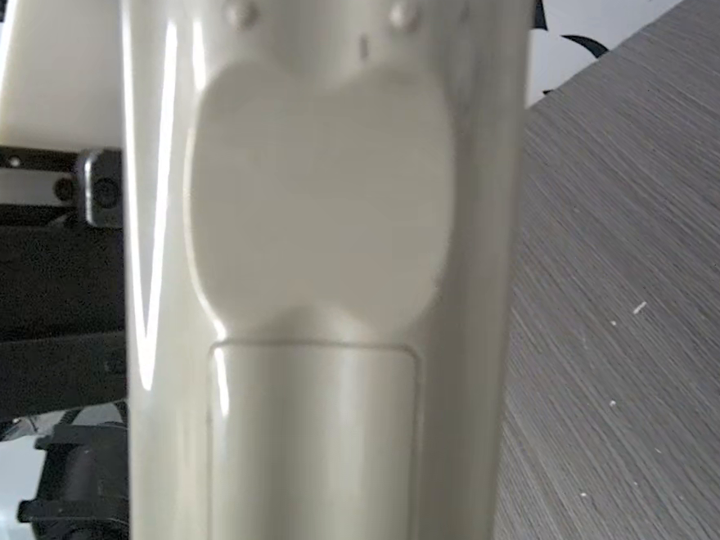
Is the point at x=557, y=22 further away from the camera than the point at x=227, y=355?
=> yes
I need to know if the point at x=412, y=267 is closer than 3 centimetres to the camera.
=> no
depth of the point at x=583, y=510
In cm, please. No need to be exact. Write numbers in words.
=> thirty-two centimetres
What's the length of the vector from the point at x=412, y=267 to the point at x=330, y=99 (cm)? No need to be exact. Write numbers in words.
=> two centimetres
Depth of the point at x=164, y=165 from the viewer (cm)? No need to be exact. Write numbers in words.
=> six centimetres
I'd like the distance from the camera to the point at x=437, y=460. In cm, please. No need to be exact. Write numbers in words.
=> six centimetres
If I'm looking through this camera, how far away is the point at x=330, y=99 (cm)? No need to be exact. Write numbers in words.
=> six centimetres
